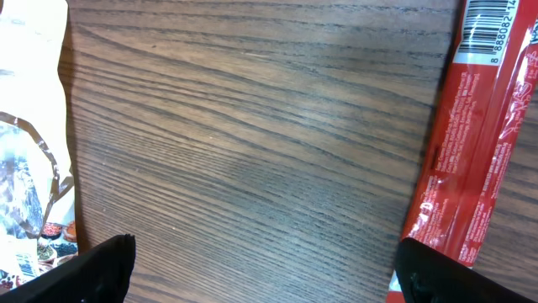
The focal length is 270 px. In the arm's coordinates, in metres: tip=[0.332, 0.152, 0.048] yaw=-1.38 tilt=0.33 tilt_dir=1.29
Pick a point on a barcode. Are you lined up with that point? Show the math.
Barcode: pixel (490, 13)
Where the gripper would land: (296, 188)
Gap right in the picture ≈ 0.070 m
Gap up in the picture ≈ 0.081 m
Picture right, in the arm's axes = (cos(yaw), sin(yaw)) = (cos(-1.38), sin(-1.38)) = (0.190, -0.982)
Picture up, in the arm's axes = (-sin(yaw), cos(yaw)) = (0.982, 0.190)
Move = gap right × picture right + gap up × picture up = 0.070 × (0.190, -0.982) + 0.081 × (0.982, 0.190) = (0.093, -0.053) m
Target = tip + move = (0.332, 0.152) + (0.093, -0.053) = (0.425, 0.099) m
Distance to move = √(0.093² + (-0.053)²) = 0.107 m
Lined up (within 0.02 m)? 0.107 ≥ 0.02, so no
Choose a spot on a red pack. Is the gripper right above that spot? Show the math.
Red pack: pixel (490, 82)
Where the gripper would land: (296, 188)
Gap right in the picture ≈ 0.073 m
Gap up in the picture ≈ 0.057 m
Picture right, in the arm's axes = (cos(yaw), sin(yaw)) = (cos(-1.38), sin(-1.38)) = (0.190, -0.982)
Picture up, in the arm's axes = (-sin(yaw), cos(yaw)) = (0.982, 0.190)
Move = gap right × picture right + gap up × picture up = 0.073 × (0.190, -0.982) + 0.057 × (0.982, 0.190) = (0.070, -0.061) m
Target = tip + move = (0.332, 0.152) + (0.070, -0.061) = (0.402, 0.091) m
Distance to move = √(0.070² + (-0.061)²) = 0.093 m
Lined up (within 0.02 m)? 0.093 ≥ 0.02, so no
